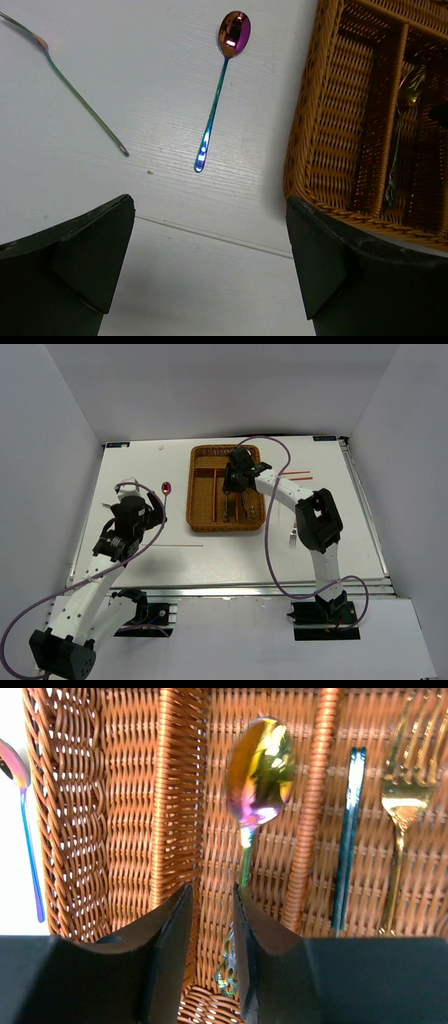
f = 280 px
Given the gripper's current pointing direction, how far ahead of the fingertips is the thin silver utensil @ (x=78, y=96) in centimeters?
18.5 centimetres
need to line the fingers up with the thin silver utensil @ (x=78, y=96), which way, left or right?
left
